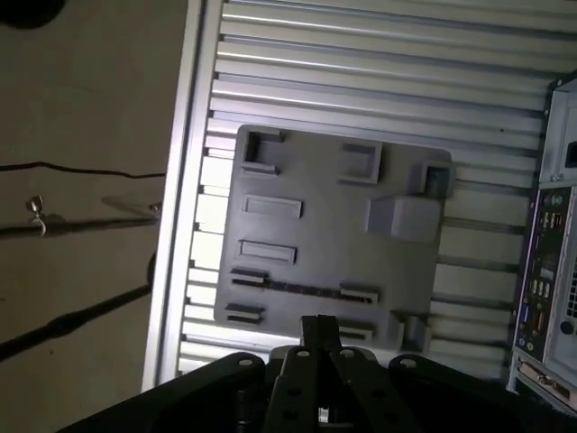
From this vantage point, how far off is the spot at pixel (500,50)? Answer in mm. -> 353
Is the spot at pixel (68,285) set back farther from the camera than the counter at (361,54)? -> Yes.
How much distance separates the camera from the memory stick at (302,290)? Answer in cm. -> 36.0
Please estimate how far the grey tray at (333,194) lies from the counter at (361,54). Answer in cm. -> 14.6
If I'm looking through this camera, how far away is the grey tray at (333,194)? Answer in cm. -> 35.8
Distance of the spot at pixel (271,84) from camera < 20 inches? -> Yes.
